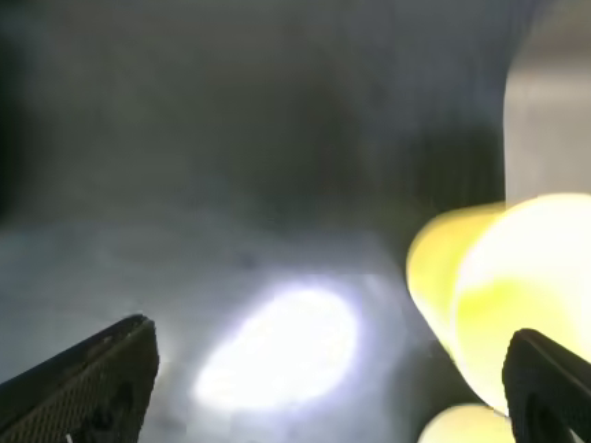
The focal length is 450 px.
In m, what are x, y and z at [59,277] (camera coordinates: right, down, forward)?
(-0.107, 0.026, 0.205)

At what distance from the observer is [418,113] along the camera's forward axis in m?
0.224

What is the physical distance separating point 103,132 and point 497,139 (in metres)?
0.196

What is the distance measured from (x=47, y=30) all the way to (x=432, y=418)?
26.5cm

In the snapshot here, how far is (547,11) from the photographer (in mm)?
234

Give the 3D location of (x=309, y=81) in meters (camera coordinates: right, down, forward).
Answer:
(0.007, -0.068, 0.216)

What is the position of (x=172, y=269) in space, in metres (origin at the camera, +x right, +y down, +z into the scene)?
(-0.058, 0.022, 0.211)

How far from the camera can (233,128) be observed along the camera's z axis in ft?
0.696

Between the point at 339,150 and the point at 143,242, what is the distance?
0.103 metres

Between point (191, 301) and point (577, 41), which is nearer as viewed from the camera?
point (191, 301)

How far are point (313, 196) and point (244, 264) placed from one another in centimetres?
4.6

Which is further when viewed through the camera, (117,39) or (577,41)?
(577,41)

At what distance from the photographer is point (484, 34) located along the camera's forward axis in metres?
0.229

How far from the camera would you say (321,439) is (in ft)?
0.730

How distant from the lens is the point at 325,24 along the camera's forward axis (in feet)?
0.711

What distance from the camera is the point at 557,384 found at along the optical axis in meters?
0.070

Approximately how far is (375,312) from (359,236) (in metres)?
0.039

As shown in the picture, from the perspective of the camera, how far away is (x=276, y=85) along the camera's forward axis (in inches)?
8.44

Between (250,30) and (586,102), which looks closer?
(250,30)

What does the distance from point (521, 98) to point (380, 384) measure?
0.168 m

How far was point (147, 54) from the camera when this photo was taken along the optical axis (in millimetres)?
206
